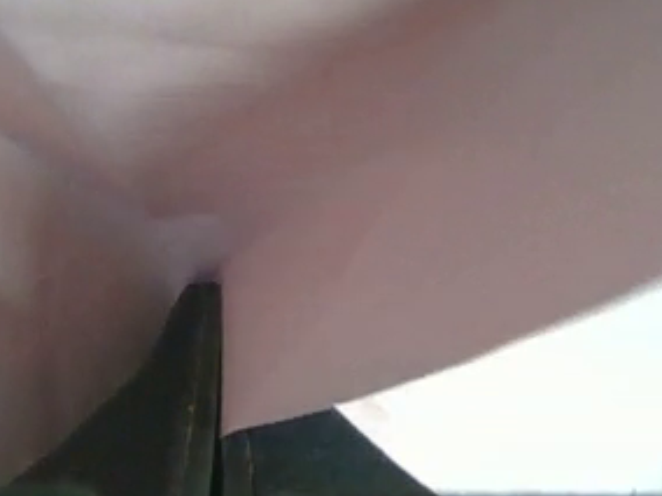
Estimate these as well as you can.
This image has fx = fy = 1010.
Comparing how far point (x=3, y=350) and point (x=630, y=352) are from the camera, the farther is point (x=630, y=352).
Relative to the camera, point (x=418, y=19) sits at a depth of 183mm.
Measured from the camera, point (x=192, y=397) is 101mm away.
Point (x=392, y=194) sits 181mm from the camera.
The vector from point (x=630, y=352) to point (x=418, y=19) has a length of 99mm.
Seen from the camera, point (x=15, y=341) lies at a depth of 152mm.
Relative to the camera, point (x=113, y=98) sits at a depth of 154mm.
